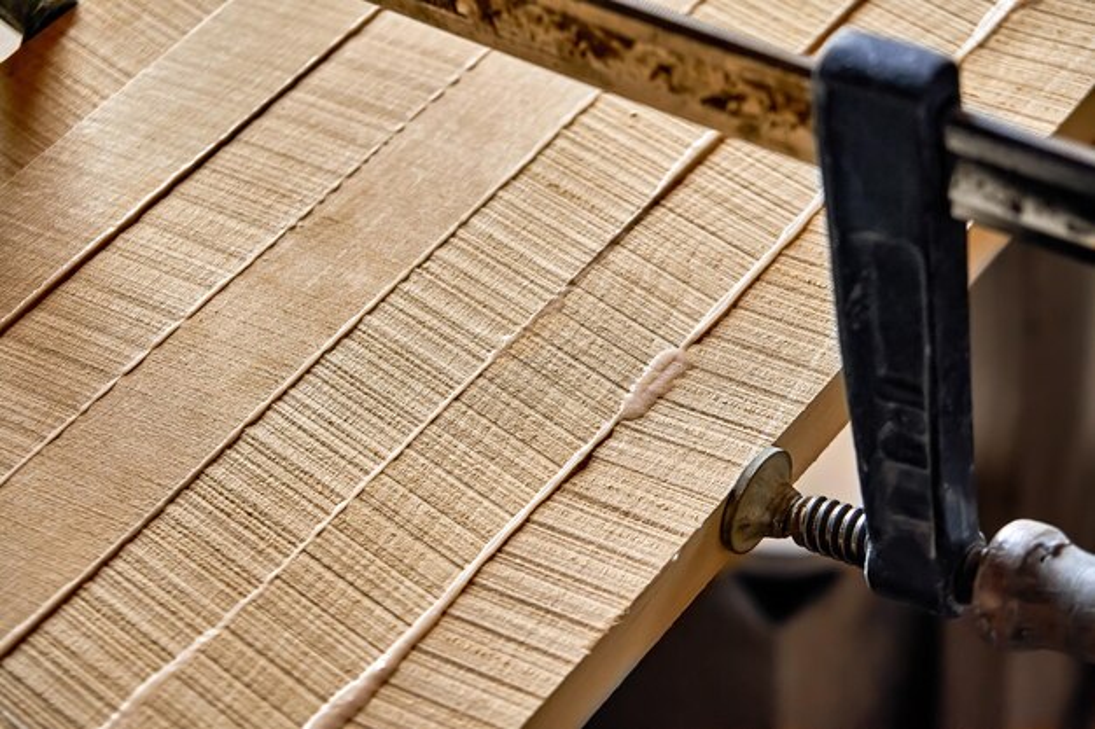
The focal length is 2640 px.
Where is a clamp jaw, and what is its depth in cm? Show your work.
Location: (903, 306)
Opposite edges: (877, 39), (934, 610)
Size in pixels = √((934 − 877)² + (610 − 39)²) = 574 px
True size ≈ 13.0 cm
Distance from the camera = focal length × true size ÷ size in pixels = 2640 × 13.0 ÷ 574 = 59.8 cm
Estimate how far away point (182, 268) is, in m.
0.752
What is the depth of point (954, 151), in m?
0.572
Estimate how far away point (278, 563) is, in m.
0.671
